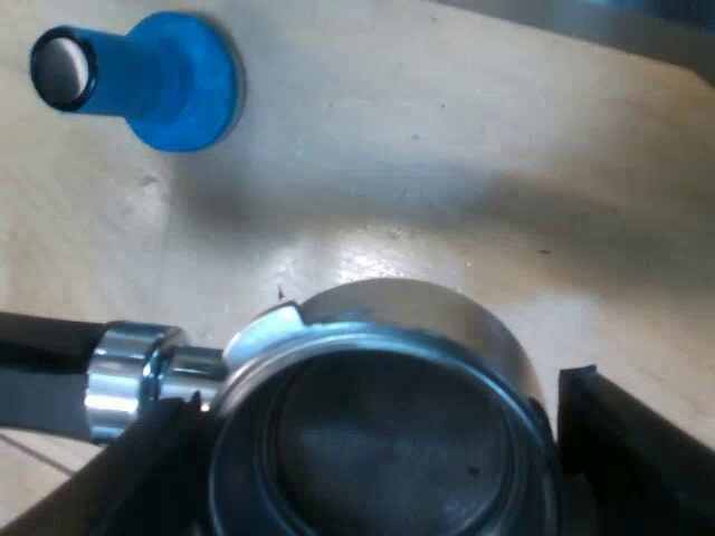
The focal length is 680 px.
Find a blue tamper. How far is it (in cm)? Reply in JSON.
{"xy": [168, 75], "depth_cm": 23.0}
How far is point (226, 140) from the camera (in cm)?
26.3
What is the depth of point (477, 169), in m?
0.237
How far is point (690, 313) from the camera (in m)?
0.225
